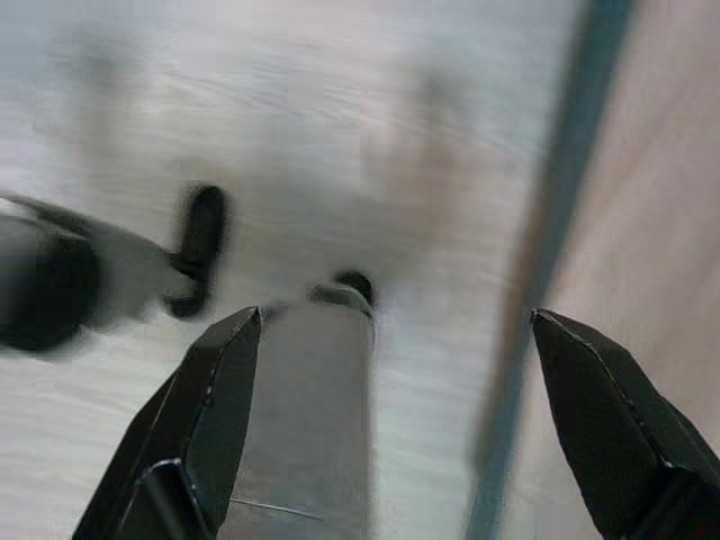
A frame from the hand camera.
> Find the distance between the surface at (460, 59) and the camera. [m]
0.610
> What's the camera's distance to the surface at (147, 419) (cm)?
7.2
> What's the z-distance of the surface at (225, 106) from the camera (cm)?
63.3
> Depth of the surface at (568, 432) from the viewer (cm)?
9.3
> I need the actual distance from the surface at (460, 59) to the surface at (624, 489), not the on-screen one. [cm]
62.7
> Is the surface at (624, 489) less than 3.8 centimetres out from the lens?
No.
